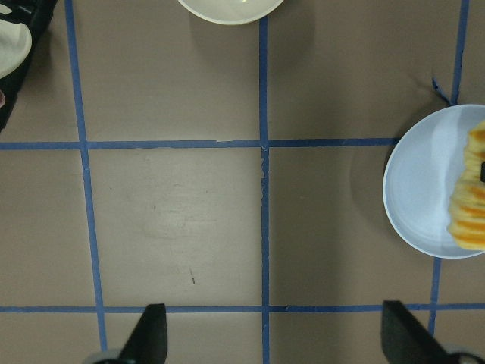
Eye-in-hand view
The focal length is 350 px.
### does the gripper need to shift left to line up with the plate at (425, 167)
No

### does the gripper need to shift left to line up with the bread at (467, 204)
No

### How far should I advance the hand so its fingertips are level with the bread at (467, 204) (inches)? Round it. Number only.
10

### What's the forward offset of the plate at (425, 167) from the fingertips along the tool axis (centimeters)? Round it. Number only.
31

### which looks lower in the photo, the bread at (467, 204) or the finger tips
The finger tips

